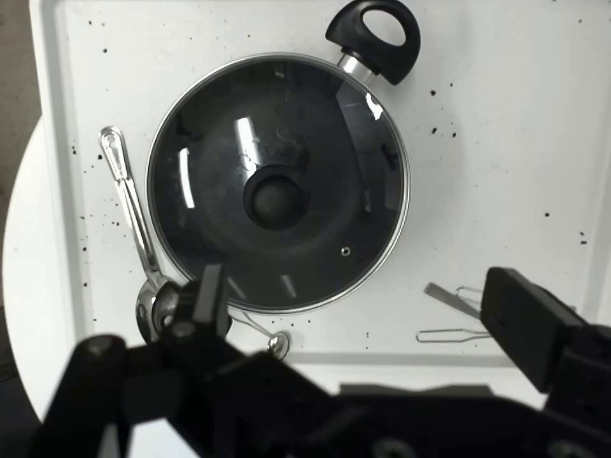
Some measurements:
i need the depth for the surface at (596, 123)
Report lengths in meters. 0.552 meters
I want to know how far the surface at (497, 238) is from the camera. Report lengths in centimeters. 58.2 centimeters
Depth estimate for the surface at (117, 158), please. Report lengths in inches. 21.0 inches
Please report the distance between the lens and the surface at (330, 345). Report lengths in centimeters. 61.2 centimeters
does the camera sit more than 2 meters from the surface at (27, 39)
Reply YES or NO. NO
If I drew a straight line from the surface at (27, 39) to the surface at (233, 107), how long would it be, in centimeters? 94.6 centimeters
